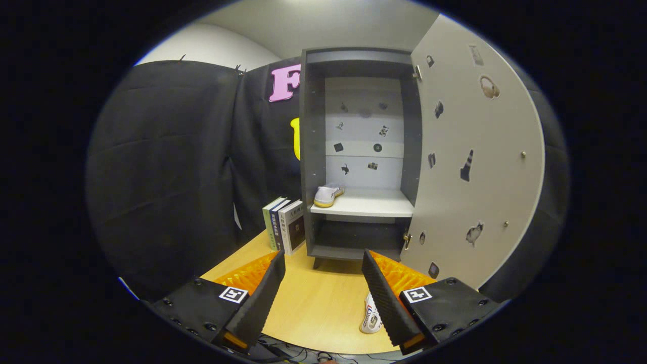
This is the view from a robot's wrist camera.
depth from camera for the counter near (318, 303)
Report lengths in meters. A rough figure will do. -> 0.41 m.
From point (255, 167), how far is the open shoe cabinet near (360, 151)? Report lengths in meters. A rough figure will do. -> 0.59 m
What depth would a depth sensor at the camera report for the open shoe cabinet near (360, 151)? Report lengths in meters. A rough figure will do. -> Maybe 0.69 m.
